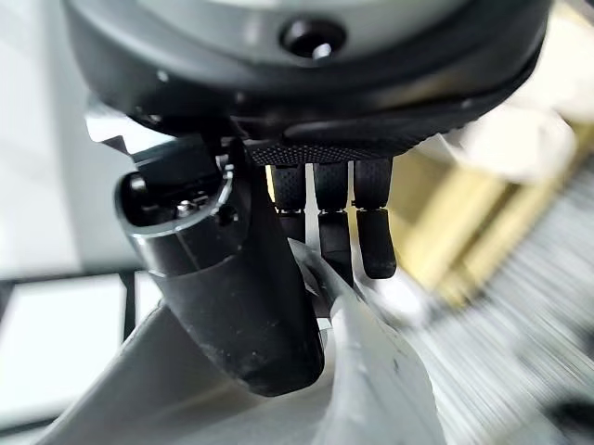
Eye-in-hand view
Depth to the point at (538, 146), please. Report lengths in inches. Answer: 13.5 in
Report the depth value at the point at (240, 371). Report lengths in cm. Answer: 7.9 cm
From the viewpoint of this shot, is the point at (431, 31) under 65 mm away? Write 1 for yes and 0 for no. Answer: 1
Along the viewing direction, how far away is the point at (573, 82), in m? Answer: 0.311 m
